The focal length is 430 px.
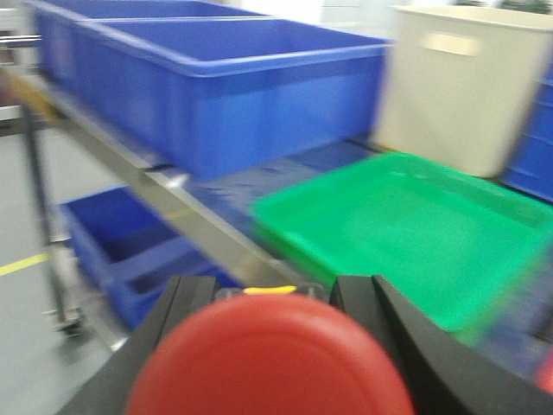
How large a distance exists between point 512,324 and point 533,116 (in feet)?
1.066

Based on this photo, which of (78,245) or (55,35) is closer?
(55,35)

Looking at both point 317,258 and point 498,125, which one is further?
point 498,125

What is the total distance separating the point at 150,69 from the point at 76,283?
766mm

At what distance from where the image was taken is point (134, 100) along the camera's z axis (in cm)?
65.4

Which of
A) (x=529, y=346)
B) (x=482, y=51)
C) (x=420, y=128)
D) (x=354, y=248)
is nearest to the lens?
(x=529, y=346)

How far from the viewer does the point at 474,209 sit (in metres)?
0.566

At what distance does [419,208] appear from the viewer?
22.12 inches

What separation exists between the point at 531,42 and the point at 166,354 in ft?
2.064

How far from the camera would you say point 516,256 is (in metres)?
0.431

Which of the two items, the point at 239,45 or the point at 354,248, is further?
the point at 239,45

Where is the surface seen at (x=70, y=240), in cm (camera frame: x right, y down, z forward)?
(-55.5, 12.4, 116.3)

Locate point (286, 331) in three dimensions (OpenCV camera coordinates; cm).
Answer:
(0.2, 2.3, 7.3)

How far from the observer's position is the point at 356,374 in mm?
69

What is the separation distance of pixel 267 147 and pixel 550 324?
0.424 m

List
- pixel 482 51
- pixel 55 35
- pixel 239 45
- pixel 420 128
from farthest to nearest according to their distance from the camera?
pixel 239 45 > pixel 55 35 > pixel 420 128 > pixel 482 51

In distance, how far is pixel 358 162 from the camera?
684mm

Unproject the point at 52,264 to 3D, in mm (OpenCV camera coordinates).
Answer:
(-629, 195, 1213)

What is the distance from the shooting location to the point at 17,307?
1.583 metres

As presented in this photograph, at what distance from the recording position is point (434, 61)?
0.621m

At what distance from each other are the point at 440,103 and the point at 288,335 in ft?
2.077

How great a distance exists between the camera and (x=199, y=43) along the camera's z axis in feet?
2.847

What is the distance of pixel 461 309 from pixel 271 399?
0.346 m
